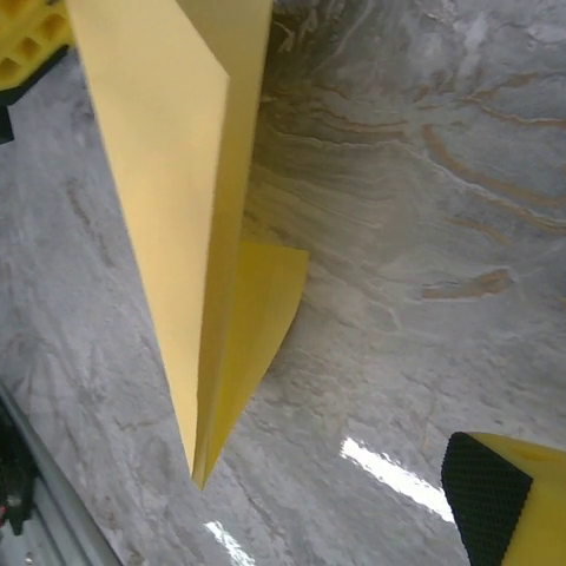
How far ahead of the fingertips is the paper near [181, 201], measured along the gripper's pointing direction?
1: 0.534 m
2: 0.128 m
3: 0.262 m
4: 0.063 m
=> 4
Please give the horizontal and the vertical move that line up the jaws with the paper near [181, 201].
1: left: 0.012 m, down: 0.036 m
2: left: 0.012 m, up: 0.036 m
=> 2
